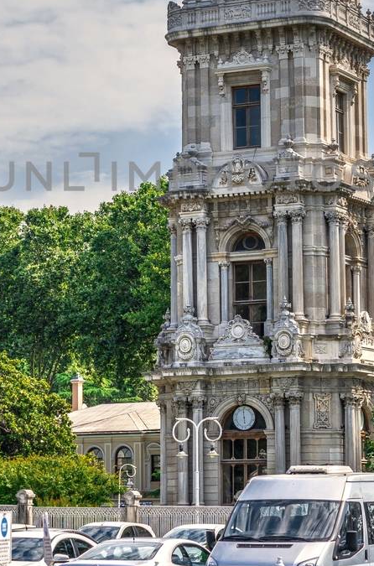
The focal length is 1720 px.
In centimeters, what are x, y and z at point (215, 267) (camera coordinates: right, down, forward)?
(95, -54, 5825)

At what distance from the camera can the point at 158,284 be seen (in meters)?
73.3

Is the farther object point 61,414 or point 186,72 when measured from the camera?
point 61,414

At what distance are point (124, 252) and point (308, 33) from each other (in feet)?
77.8

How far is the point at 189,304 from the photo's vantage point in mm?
58138

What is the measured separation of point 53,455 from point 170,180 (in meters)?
10.5

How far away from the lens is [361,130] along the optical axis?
201 feet

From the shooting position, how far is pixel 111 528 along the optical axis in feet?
108

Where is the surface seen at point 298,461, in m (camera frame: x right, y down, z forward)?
(3.56, 5.70, 55.63)

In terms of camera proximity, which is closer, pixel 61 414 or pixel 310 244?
pixel 310 244

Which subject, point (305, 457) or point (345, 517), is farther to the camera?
point (305, 457)

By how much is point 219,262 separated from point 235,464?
6.78 metres

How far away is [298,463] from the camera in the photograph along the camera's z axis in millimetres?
55977

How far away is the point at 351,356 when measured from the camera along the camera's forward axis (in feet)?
184

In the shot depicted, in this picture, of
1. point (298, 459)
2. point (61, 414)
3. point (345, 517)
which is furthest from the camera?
point (61, 414)

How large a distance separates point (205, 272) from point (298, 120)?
19.7 feet

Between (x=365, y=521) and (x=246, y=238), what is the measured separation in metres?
32.2

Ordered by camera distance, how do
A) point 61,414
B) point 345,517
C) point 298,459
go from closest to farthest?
point 345,517 → point 298,459 → point 61,414

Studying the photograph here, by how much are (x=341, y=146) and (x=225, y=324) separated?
7.90 meters

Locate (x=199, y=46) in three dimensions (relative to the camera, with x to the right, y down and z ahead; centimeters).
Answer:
(45, -814, 5901)

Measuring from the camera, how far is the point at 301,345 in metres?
55.7

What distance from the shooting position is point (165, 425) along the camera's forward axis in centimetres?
5852

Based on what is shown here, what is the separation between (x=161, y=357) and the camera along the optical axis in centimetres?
5866
